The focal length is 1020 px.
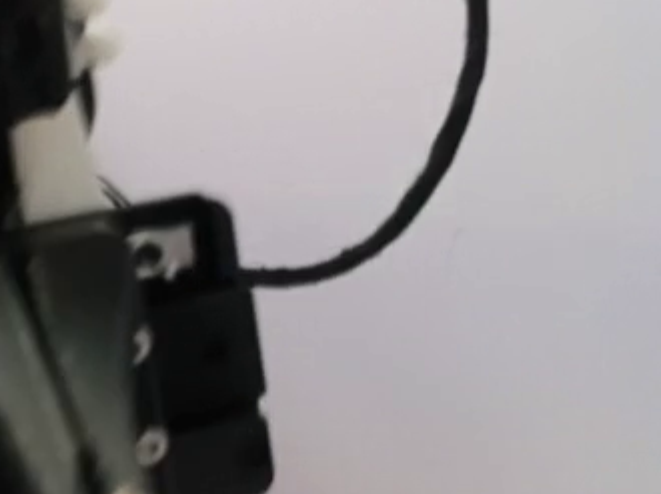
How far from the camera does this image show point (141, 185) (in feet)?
2.443

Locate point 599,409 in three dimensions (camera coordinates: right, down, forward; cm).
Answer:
(23.1, 13.7, 86.0)

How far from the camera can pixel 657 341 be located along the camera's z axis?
33.42 inches

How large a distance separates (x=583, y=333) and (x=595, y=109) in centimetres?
18.5

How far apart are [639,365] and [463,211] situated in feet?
0.704

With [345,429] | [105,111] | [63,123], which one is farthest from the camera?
[345,429]

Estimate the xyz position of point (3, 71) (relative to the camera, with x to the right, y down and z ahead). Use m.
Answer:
(-0.060, -0.033, 0.182)

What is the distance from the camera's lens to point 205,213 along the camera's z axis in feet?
0.742

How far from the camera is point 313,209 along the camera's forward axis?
770 millimetres

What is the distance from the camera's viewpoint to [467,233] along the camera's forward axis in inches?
31.27

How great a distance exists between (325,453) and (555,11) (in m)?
0.394

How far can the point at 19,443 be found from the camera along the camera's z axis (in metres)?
0.148

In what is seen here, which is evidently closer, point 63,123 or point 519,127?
point 63,123

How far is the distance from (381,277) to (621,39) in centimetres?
25.9

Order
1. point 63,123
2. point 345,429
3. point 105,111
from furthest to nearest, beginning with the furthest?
point 345,429
point 105,111
point 63,123

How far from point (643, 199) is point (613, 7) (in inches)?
6.10

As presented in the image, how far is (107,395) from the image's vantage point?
157mm

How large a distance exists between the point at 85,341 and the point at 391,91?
605mm

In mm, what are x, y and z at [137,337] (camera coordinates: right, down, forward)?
(-35, 16, 183)

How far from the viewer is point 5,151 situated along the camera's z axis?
209 mm

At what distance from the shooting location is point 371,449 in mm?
838

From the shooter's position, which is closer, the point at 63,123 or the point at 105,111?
the point at 63,123

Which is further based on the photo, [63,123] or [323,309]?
[323,309]
